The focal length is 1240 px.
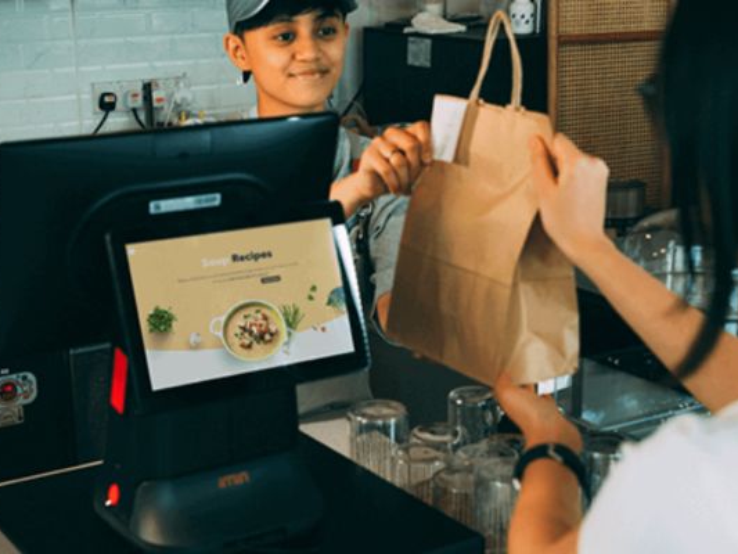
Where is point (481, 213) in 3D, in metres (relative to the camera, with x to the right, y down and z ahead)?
(0.14, -0.08, 1.60)

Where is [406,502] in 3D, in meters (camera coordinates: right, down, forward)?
(0.04, 0.25, 1.41)

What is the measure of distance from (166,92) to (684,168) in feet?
9.56

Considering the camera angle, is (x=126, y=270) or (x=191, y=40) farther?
(x=191, y=40)

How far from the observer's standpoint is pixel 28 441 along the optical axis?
311cm

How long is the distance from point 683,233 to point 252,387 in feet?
1.55

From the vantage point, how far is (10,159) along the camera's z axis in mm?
1250

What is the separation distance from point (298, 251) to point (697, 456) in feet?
1.70

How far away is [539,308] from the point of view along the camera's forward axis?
1.57m

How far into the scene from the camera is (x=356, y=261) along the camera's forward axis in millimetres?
2359

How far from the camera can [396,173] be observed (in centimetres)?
169

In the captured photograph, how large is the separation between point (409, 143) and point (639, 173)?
2.72 meters

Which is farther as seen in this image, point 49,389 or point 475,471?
point 49,389

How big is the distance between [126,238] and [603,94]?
3.00 metres

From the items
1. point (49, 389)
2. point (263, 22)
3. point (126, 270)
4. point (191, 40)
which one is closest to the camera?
point (126, 270)

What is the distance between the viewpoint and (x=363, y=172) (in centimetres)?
176

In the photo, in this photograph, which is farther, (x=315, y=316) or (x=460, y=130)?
(x=460, y=130)

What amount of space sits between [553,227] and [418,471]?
1.09 feet

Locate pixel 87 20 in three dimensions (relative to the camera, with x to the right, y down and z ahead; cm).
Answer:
(-83, -76, 368)

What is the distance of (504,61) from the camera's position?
12.5 feet

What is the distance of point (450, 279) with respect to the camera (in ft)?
5.42

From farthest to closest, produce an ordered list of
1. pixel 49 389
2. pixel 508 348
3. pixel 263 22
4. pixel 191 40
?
pixel 191 40, pixel 49 389, pixel 263 22, pixel 508 348

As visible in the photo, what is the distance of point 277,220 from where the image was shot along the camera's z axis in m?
1.32
